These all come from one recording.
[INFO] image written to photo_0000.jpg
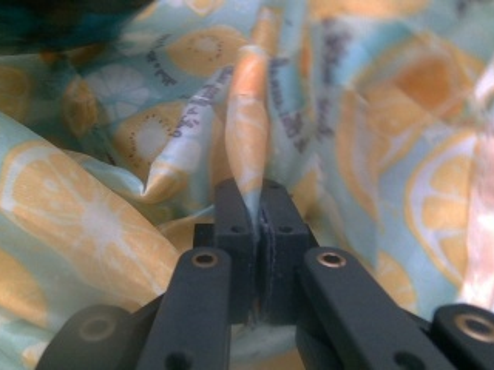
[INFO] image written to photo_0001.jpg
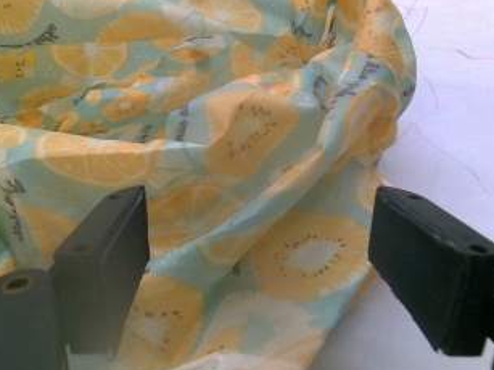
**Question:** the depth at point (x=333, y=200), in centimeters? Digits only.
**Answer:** 17.7

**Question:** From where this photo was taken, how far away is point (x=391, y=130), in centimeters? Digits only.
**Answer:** 18.0

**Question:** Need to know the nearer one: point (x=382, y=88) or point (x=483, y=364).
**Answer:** point (x=483, y=364)

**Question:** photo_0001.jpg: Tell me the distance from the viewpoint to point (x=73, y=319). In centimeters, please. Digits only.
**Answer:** 6.7

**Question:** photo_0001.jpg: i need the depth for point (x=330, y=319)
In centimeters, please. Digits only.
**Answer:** 14.4

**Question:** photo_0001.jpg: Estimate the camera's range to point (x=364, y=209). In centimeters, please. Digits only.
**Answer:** 17.4

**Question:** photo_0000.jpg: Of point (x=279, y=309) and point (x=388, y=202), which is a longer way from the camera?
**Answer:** point (x=388, y=202)

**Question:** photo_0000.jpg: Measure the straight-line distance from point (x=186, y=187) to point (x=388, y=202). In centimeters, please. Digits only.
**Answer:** 7.1

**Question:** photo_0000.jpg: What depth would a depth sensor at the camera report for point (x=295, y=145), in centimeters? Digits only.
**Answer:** 12.7

